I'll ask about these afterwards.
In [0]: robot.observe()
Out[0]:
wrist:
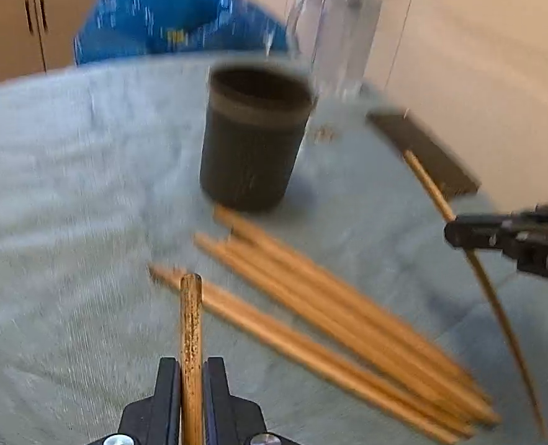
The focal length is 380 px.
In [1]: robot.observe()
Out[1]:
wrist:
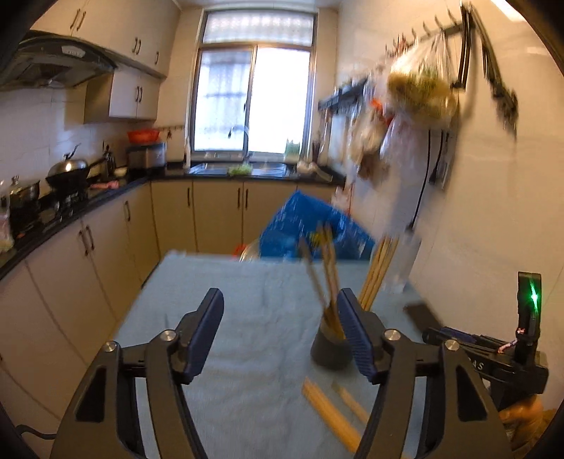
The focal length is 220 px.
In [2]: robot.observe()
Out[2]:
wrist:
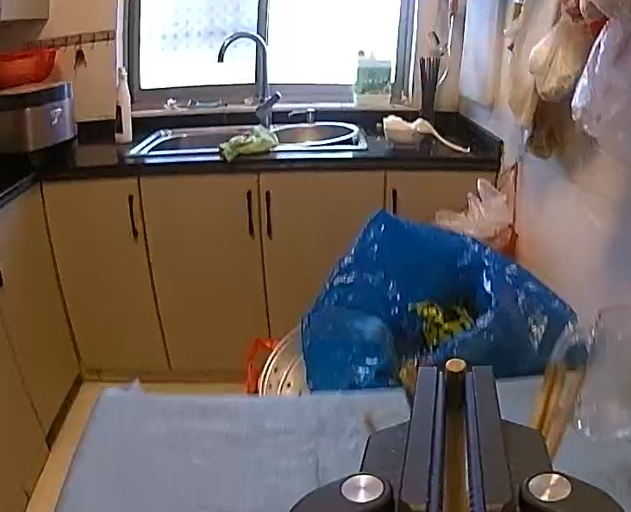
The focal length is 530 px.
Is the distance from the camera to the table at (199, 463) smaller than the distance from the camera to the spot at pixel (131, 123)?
Yep

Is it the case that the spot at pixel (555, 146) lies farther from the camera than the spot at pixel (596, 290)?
Yep

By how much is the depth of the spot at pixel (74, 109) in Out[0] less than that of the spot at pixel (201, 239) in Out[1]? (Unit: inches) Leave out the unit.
47.5

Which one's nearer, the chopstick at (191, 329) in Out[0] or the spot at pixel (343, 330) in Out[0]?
chopstick at (191, 329) in Out[0]

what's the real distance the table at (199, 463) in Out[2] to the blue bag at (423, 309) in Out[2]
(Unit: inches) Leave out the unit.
21.0

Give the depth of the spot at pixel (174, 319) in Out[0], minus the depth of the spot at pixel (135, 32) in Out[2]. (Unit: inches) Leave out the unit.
-67.6

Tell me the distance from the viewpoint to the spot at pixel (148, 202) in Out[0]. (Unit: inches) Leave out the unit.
11.9

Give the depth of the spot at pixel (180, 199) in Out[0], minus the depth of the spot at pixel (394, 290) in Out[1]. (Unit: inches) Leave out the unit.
-8.0

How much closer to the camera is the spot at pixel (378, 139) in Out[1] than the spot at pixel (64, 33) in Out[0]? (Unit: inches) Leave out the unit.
11.8

